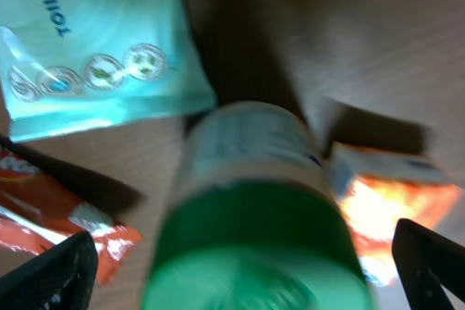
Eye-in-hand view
To bring the teal tissue packet at <92, 55> to the orange snack bar at <8, 199>, is the motion to the right or to the left in the image?
A: right
B: left
Answer:
B
Quick check: is the small orange-and-white packet at <398, 199> more than 18 centimetres away from the fingertips on the gripper, as the crow flies?
A: Yes
B: No
Answer:
B
On screen, relative to the orange snack bar at <8, 199>, is the teal tissue packet at <92, 55> up or down?
A: down
B: up
Answer:
B
